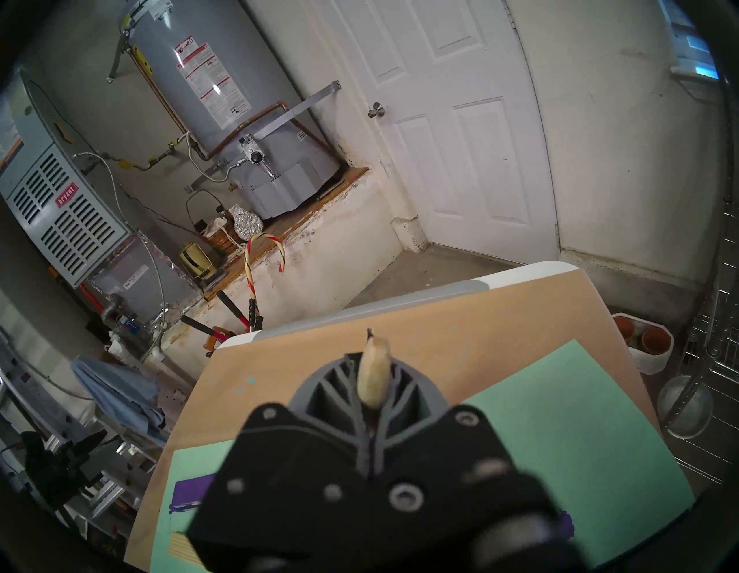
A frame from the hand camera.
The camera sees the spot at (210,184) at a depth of 179 cm.
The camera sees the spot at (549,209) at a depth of 97 cm.
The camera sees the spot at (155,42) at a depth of 102 cm.
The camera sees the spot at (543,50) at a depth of 60 cm.
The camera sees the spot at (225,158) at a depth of 140 cm.
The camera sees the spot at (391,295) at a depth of 166 cm.
